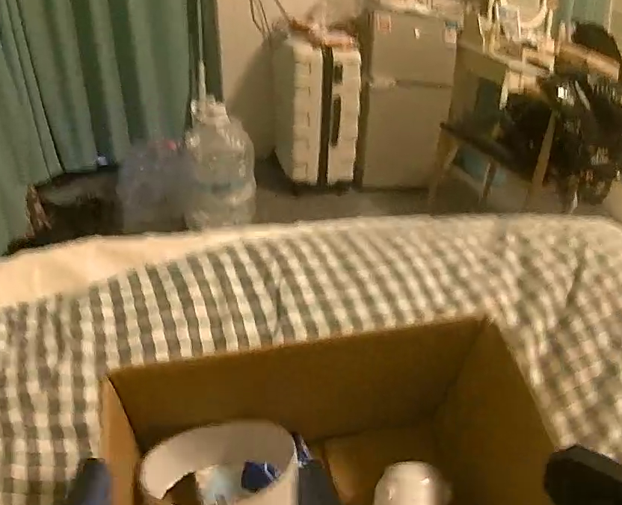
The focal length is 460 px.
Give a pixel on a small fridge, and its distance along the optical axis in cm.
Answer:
(407, 112), 188.2 cm

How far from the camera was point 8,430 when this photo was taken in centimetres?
25.7

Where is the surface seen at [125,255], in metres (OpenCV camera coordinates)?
(-0.222, -0.001, 0.526)

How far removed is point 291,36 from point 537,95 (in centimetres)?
97.0

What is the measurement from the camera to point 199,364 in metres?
0.217

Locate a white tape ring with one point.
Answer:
[220, 497]

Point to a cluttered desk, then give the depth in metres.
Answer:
[508,59], 1.859 metres

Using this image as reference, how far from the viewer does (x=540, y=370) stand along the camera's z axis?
1.121 ft

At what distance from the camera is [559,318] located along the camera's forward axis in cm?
36.1

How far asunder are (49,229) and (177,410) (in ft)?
5.371

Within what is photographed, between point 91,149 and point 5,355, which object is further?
point 91,149

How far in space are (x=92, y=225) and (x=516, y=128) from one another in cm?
162.5

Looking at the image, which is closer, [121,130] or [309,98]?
[309,98]

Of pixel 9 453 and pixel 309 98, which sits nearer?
pixel 9 453

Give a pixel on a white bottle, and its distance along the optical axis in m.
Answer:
(410, 504), 0.227 m

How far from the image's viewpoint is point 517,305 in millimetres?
381

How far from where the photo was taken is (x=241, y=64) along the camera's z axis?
198.7cm

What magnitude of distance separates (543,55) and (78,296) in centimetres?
236.2

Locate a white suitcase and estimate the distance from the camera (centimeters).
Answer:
(317, 112), 175.4 centimeters

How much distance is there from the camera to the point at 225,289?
0.377 metres

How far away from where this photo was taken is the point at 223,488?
0.241 m

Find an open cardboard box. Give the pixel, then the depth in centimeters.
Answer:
(504, 411), 24.1 centimeters

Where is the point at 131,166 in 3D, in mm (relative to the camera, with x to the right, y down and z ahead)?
(-680, -361, 1697)
